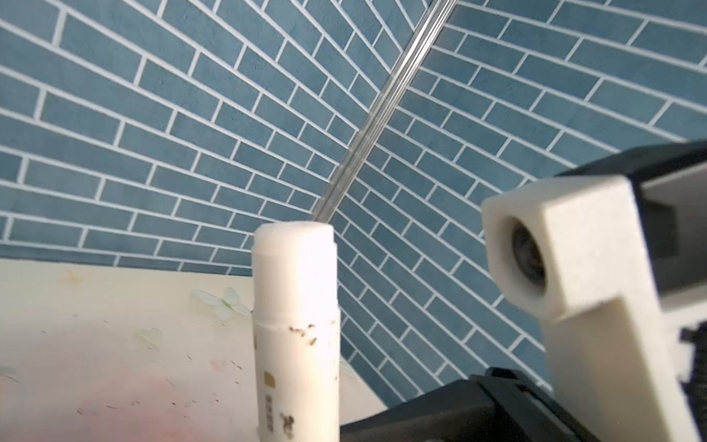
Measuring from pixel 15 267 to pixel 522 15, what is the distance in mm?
888

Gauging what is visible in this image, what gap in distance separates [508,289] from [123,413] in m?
0.405

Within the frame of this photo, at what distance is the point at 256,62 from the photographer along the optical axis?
1.853 ft

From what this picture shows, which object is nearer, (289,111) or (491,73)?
(289,111)

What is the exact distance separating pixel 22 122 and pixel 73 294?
20.2cm

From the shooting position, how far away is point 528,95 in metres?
0.706

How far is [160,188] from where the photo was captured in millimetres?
537

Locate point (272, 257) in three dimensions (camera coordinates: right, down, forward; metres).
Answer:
(-0.019, 0.008, 0.079)

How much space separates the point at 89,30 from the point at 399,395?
0.741 metres

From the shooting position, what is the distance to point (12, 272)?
0.382 metres

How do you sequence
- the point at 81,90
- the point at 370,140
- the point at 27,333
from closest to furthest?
the point at 27,333 < the point at 81,90 < the point at 370,140

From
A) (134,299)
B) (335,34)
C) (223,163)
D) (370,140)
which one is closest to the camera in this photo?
(134,299)

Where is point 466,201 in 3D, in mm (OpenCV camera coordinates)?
(205, -27, 722)

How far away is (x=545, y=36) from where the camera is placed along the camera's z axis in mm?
711

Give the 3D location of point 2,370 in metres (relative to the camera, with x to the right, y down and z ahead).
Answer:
(-0.344, 0.133, 0.283)

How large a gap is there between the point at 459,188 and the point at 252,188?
39.9 cm

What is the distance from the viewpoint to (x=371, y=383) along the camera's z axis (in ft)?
2.442

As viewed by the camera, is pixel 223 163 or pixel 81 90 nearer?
pixel 81 90

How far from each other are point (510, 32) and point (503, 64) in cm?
5.2

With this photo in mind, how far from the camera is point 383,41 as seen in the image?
75.3cm

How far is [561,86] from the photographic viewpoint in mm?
684

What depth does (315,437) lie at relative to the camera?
0.086 meters

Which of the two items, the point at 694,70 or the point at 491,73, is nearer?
the point at 694,70
